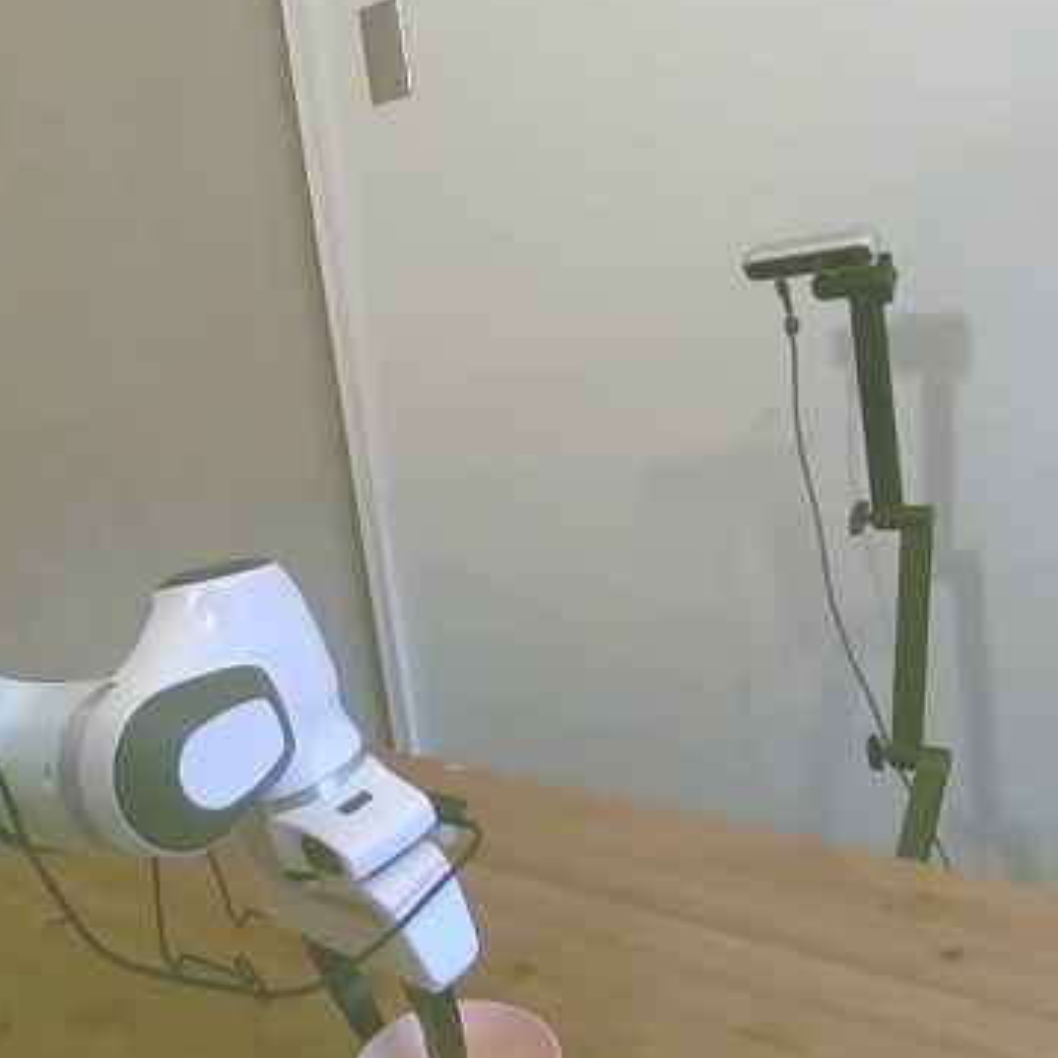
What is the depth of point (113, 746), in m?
0.564
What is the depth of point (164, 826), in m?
0.568
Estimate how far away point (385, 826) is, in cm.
63.4
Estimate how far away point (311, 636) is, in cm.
65.8
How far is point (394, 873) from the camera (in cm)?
63.4
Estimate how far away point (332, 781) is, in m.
0.659
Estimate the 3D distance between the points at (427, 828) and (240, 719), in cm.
12.7
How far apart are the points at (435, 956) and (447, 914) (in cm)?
2.3
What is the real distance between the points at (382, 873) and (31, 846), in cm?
19.8
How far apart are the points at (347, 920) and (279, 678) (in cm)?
16.1
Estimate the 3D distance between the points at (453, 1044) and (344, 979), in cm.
9.6
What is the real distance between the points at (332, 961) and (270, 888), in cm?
6.3
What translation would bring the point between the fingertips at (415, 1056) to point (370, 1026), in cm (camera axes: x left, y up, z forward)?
3.0, 0.9, 2.7
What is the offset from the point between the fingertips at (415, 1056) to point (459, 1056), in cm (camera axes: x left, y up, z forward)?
-2.8, 1.6, -4.1
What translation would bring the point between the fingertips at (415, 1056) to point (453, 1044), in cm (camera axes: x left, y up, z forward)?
-2.4, 2.6, -4.7
